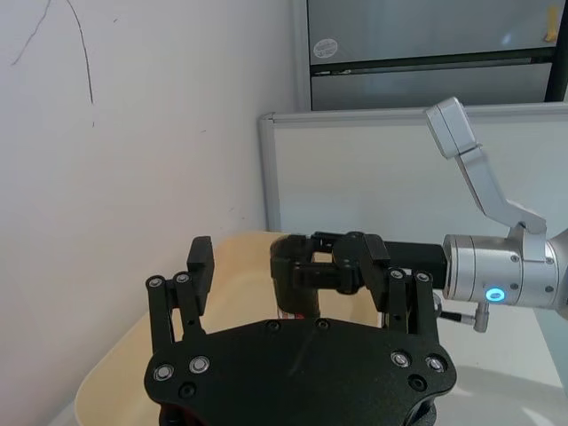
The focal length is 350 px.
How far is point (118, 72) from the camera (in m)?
0.424
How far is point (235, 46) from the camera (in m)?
0.694
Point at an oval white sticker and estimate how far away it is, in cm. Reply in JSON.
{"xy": [325, 49], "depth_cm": 115.5}
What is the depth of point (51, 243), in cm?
36.5
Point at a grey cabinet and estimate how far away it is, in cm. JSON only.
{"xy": [427, 32], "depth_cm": 106.1}
